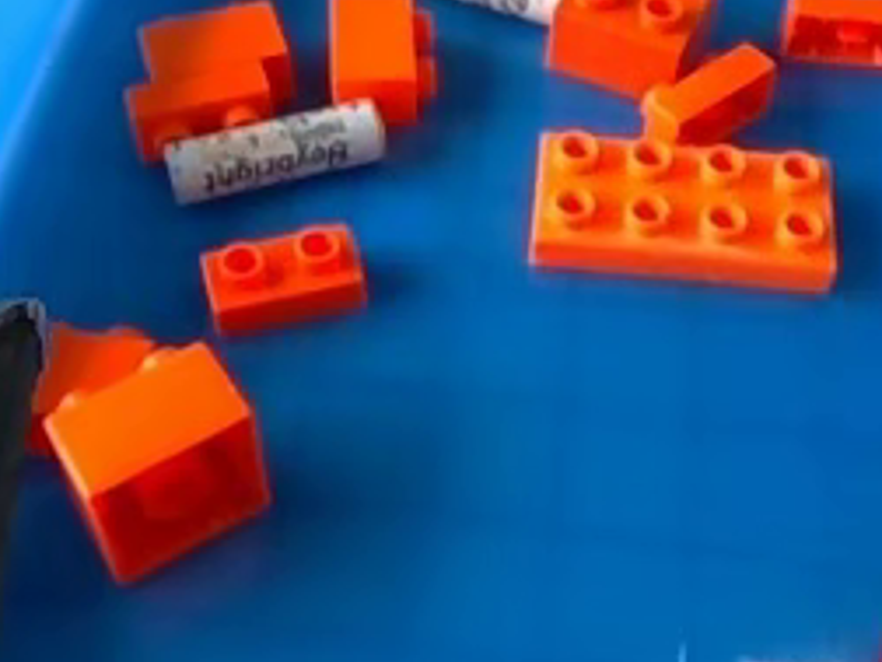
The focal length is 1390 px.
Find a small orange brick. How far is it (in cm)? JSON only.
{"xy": [701, 106], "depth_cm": 27.6}
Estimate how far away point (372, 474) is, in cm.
24.0
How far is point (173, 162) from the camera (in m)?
0.268
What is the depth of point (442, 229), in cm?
27.3
